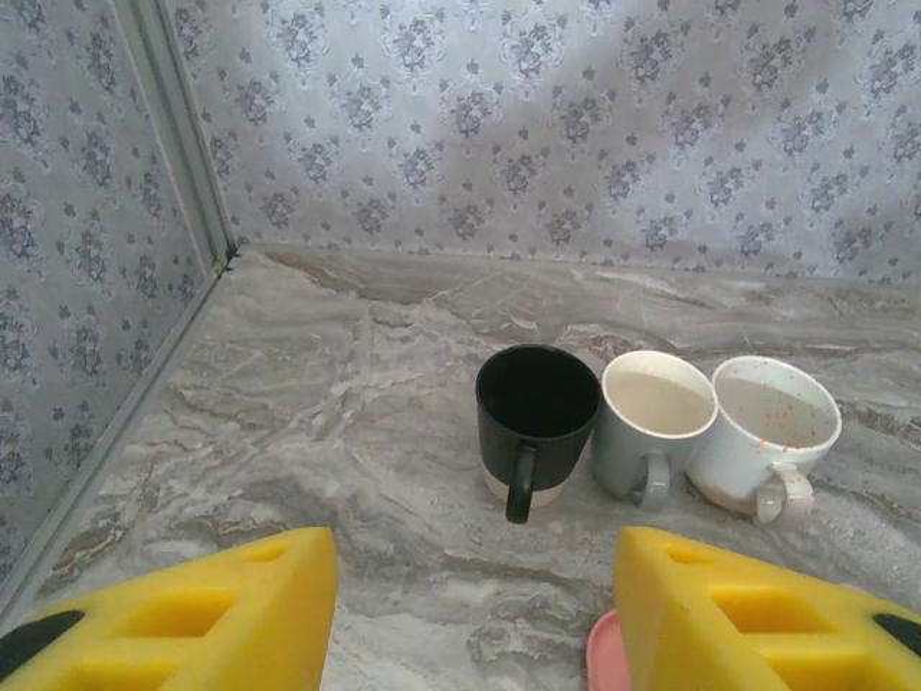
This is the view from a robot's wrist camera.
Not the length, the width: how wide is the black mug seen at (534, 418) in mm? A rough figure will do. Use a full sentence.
The width across the black mug seen at (534, 418) works out to 78 mm.

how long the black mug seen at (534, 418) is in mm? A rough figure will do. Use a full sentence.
At its longest, the black mug seen at (534, 418) measures roughly 120 mm.

